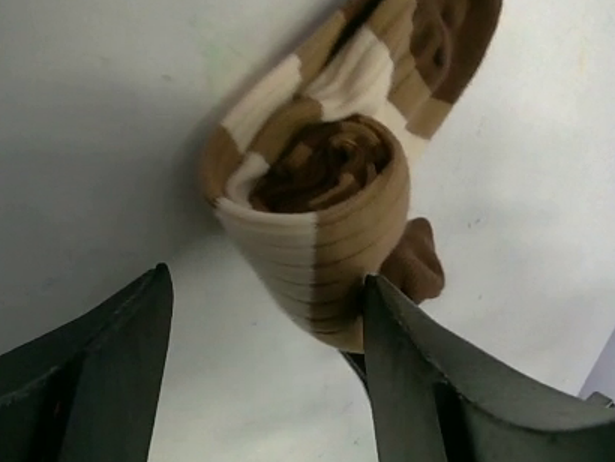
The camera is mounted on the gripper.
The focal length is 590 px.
Ranking the spot at 540,296 and the spot at 315,314 by distance from the camera, which comes out farther?
spot at 540,296
Which is at a greater distance from the camera, the spot at 270,182 or the spot at 177,29?
spot at 270,182
For the log: distance between the spot at 540,296 and the spot at 270,182? In m, please. Digits only.
0.32
the depth at the spot at 407,426? In m, please. Digits only.
0.10
distance camera the spot at 395,305
In m, please. Digits only.
0.12
How far is the spot at 584,6 from me, looking through this camera? In m, please. Digits only.
0.27
Estimate the real-world distance between the spot at 395,305 and the spot at 177,29. In m, please. Digits only.
0.08
Tell me how far it is between the spot at 315,314 and the spot at 407,426. In m, please. Digits only.
0.06
